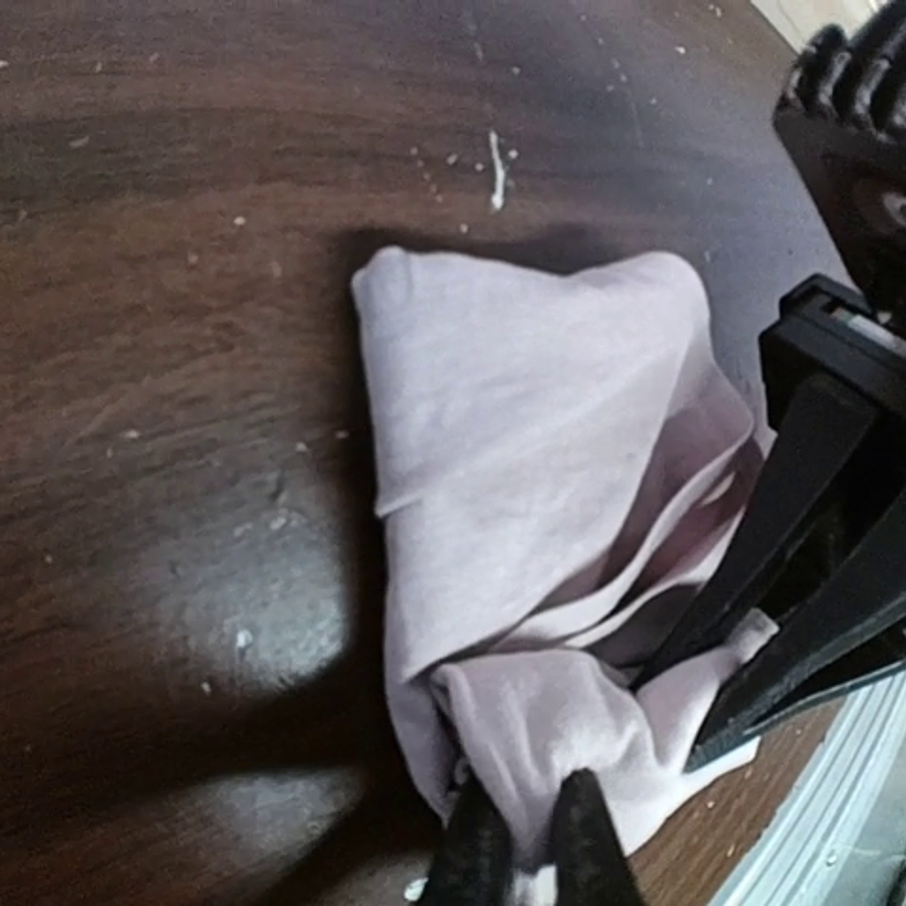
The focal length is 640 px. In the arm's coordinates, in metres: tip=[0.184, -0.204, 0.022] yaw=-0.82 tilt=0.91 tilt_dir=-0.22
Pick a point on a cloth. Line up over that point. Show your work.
Cloth: pixel (569, 457)
Where the gripper would land: (462, 764)
Gap right in the image: about 0.014 m
Gap up in the image: about 0.055 m
Image right, in the arm's axes = (cos(yaw), sin(yaw)) = (cos(-0.82), sin(-0.82)) = (0.682, -0.731)
Image up, in the arm's axes = (-sin(yaw), cos(yaw)) = (0.731, 0.682)
Move = gap right * image right + gap up * image up = 0.014 * (0.682, -0.731) + 0.055 * (0.731, 0.682) = (0.050, 0.027) m
Target = tip + move = (0.184, -0.204) + (0.050, 0.027) = (0.234, -0.177) m
Distance to move = sqrt(0.050^2 + 0.027^2) = 0.057 m
Lined up to begin with (within 0.02 m)? 0.057 >= 0.02, so no
